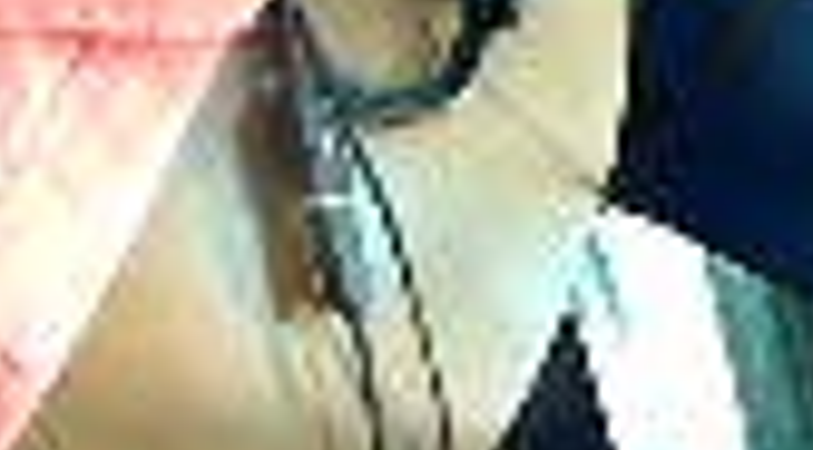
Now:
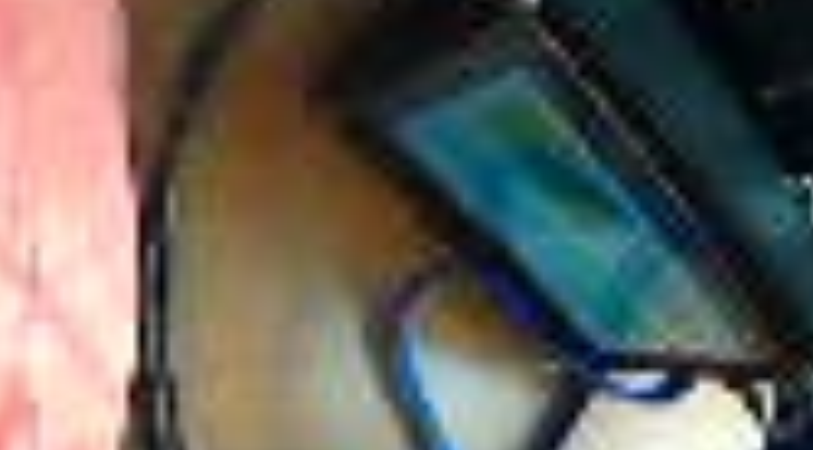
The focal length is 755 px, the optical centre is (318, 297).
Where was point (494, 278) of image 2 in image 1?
out of view
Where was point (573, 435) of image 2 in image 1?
out of view
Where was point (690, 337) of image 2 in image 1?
out of view
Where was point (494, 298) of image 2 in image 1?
out of view
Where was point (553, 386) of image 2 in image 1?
out of view
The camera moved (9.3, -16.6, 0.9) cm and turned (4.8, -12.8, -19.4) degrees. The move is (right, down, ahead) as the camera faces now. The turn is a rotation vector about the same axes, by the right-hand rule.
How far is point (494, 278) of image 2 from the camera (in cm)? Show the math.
In image 1: out of view, so can't triangulate
Depth ≈ 24.3 cm
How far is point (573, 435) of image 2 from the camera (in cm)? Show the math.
In image 1: out of view, so can't triangulate
Depth ≈ 26.1 cm
